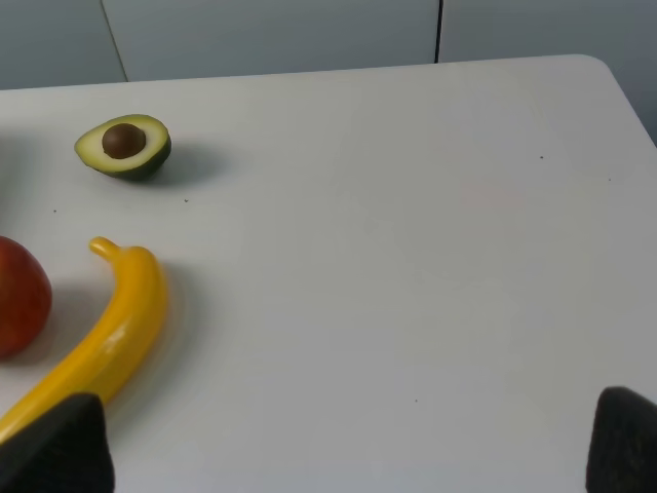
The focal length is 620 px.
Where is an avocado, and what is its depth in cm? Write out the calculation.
Pixel: (124, 145)
Opposite edges: (83, 135), (169, 155)
Span in the image = √((169 − 83)² + (155 − 135)²) = 88 px
Actual span ≈ 8.1 cm
Distance = focal length × actual span ÷ span in the image = 620 × 8.1 ÷ 88 = 57.1 cm
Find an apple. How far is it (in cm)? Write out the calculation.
Pixel: (22, 298)
Opposite edges: (26, 249), (26, 347)
Span in the image = 347 − 249 = 98 px
Actual span ≈ 6.9 cm
Distance = focal length × actual span ÷ span in the image = 620 × 6.9 ÷ 98 = 43.7 cm
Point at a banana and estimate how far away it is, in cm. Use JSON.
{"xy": [114, 329], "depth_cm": 41.2}
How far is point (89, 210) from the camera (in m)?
0.54
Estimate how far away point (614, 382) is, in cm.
40.3
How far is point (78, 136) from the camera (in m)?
0.61
